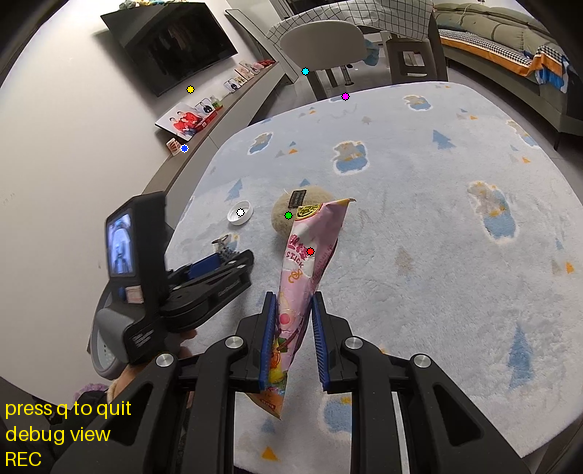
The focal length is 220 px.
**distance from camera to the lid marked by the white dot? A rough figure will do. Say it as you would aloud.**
Thirty-three centimetres.

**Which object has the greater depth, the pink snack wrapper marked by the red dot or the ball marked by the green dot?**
The ball.

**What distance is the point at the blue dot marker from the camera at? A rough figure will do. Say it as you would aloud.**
Ninety-seven centimetres.

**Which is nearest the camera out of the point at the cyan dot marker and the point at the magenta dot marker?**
The point at the magenta dot marker.

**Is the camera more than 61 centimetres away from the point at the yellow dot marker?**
Yes.

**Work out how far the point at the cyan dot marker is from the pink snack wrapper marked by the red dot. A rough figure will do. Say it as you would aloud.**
One hundred twenty-one centimetres.

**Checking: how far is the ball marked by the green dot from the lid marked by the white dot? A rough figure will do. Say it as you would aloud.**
Thirteen centimetres.

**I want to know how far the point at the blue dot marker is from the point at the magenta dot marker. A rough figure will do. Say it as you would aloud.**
Eighty-seven centimetres.

